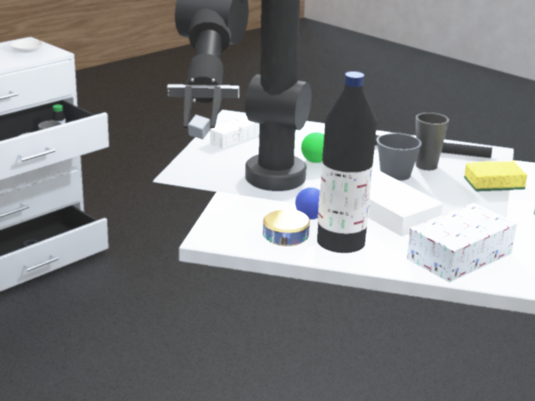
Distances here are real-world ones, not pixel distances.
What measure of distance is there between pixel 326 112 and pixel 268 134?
9.388ft

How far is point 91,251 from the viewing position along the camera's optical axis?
3.126 meters

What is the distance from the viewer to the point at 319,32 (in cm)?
595.2

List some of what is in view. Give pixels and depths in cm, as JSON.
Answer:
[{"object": "ball", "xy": [308, 202], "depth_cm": 161.8}, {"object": "cup", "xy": [397, 154], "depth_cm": 178.7}]

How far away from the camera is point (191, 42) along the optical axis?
1.558m

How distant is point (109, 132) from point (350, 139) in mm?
2912

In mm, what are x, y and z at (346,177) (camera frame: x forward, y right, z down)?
(1480, 132, -38)

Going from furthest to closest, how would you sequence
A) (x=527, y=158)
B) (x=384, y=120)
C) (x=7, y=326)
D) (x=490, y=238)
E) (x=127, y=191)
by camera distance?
(x=384, y=120) > (x=527, y=158) > (x=127, y=191) > (x=7, y=326) > (x=490, y=238)

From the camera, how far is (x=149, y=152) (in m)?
4.012

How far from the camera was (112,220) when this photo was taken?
11.179ft

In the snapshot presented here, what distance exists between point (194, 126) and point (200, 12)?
26.5 cm

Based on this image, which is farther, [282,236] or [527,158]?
[527,158]

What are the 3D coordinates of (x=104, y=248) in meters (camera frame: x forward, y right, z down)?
(3.167, -0.582, 0.172)

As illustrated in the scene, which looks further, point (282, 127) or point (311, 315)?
point (311, 315)

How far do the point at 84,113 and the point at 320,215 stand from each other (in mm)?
1658

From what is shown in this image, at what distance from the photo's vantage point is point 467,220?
1.537 metres

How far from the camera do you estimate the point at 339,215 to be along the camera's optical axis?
4.961 feet

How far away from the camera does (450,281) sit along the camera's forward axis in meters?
1.468
